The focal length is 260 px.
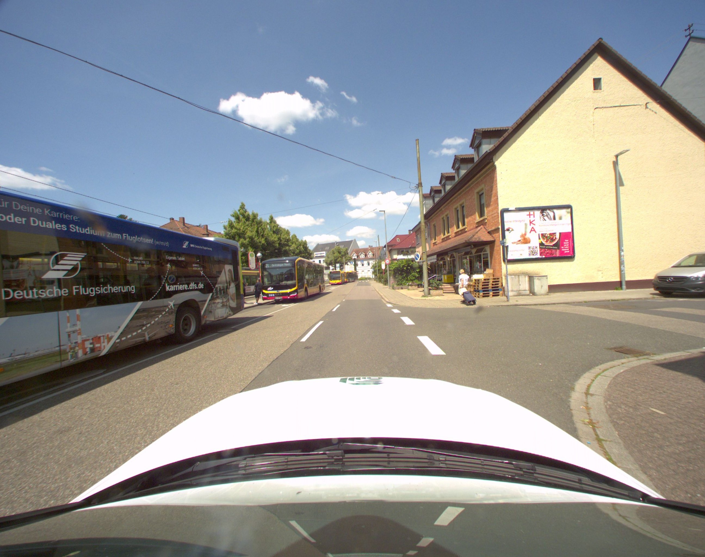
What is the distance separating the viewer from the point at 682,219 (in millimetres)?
14108

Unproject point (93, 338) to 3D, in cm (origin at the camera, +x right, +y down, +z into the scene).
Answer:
(-454, 104, 454)

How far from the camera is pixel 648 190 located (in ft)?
46.3

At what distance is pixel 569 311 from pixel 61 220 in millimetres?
13035

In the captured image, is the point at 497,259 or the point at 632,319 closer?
the point at 632,319

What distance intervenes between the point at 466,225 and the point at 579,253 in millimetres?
6513

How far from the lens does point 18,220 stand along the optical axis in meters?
3.66

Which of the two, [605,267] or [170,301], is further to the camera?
[605,267]

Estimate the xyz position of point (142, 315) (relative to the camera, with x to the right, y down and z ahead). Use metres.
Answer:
(-4.52, 0.79, 5.54)

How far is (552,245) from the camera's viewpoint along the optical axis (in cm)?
1403

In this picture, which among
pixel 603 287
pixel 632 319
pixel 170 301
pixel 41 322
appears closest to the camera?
pixel 41 322

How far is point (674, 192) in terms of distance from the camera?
46.3 feet

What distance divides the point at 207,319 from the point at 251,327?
1.31 meters

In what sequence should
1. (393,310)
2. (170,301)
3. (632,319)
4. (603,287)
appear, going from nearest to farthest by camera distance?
(170,301)
(632,319)
(393,310)
(603,287)

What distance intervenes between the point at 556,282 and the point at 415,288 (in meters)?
12.1

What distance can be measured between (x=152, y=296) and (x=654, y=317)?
512 inches

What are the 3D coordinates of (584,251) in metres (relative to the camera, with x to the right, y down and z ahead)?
(12.16, -1.32, 14.10)

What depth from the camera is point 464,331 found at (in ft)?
22.2

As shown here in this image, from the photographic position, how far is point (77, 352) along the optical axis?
4.34m

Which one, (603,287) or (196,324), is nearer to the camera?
(196,324)

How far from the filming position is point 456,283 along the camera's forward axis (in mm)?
17760

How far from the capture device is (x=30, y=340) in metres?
3.70

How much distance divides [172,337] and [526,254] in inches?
621
